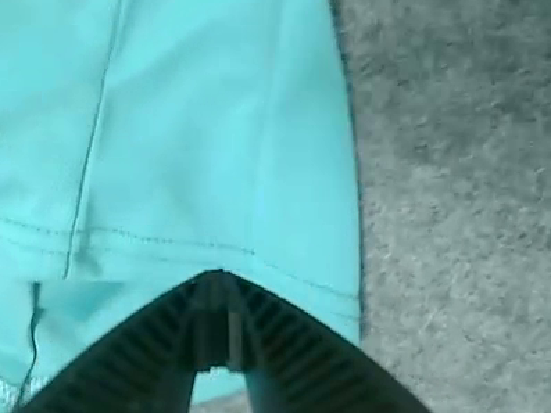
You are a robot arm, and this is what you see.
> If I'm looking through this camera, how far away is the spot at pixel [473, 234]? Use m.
0.202m
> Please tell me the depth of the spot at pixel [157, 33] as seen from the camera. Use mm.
161mm
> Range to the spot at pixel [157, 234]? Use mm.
190mm
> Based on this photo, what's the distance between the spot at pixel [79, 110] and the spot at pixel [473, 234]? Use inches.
5.0in
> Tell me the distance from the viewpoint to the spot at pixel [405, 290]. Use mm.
209mm
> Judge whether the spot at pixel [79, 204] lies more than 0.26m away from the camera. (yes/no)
no
